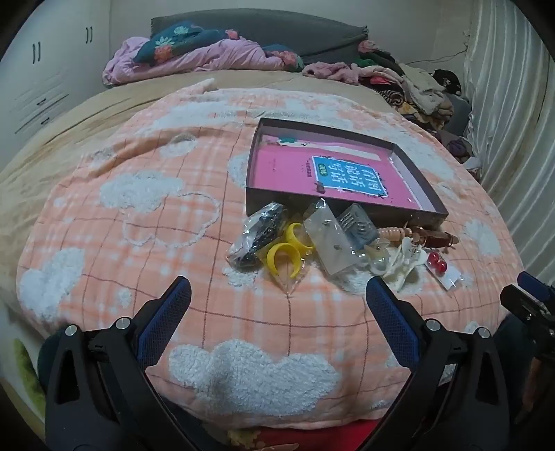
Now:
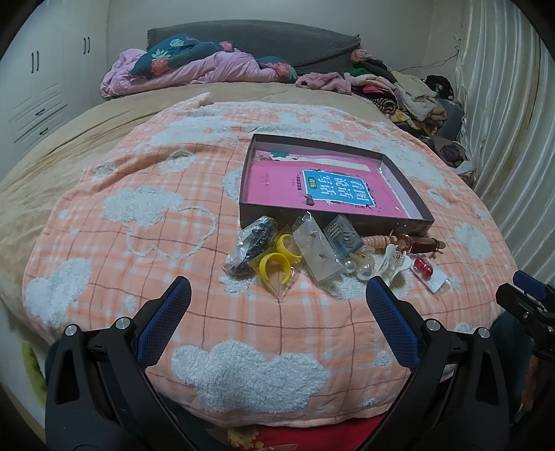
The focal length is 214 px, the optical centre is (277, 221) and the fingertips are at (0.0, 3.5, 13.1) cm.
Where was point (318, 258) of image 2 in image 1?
[332, 250]
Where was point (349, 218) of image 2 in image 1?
[364, 207]
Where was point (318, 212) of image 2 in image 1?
[331, 200]
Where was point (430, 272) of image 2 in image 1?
[444, 268]
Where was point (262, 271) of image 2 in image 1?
[270, 263]
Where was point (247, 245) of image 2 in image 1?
[254, 234]
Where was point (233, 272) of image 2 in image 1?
[238, 264]
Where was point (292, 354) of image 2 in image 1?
[302, 354]
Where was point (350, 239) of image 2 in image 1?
[366, 230]
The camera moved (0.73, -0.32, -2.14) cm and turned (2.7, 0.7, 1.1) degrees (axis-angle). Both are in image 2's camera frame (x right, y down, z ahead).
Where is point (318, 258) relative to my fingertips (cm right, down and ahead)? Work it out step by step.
In image 1: (332, 250)
Lens distortion: small
With the camera's turn undone = (332, 250) rotated by (-2.7, -0.7, -1.1) degrees = (330, 259)
Parallax in x = 330 - 318 = 12 px
Pixels from centre = 330 - 277 = 53 px
Depth = (focal length * move right - pixels from centre * move ahead) / parallax = (214 * 0.73 - 53 * (-2.14)) / 12 = (156.22 - (-113.42)) / 12 = 269.64 / 12 = 22.5 cm
Right of the camera ≈ 4.5 cm
Down from the camera ≈ 4.0 cm
Offset = (right, down, depth) - fingertips = (4.5, 4.0, 22.5) - (0.0, 3.5, 13.1) = (4.5, 0.5, 9.4) cm
Between the fingers? no
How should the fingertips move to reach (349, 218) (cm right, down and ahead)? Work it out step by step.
In image 1: (364, 207)
Lens distortion: too large to triangulate
Depth by eye ≈ 26.6 cm
Right of the camera ≈ 9.4 cm
Down from the camera ≈ -0.4 cm
Offset = (right, down, depth) - fingertips = (9.4, -0.4, 26.6) - (0.0, 3.5, 13.1) = (9.4, -3.9, 13.5) cm
Between the fingers? no
